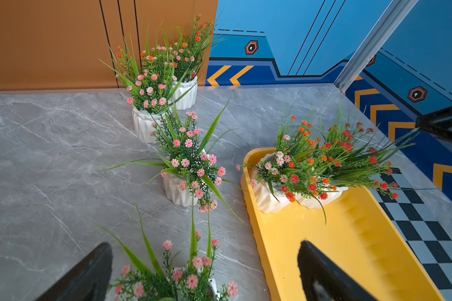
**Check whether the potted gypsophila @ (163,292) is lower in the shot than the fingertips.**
Yes

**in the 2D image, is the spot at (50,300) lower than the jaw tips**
Yes

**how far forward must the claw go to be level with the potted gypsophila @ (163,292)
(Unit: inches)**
1.9 in

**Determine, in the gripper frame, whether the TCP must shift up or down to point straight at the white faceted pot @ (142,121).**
Down

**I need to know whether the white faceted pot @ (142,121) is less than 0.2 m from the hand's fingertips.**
No

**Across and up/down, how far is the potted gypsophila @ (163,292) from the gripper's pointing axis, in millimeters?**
Left: 43 mm and down: 127 mm

